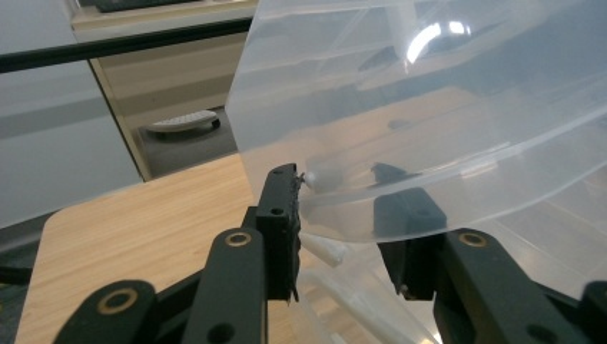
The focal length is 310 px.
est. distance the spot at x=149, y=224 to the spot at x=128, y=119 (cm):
109.1
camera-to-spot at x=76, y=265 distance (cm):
33.8
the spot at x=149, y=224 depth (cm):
38.7
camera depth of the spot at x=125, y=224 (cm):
39.0
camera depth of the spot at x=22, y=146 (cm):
112.5
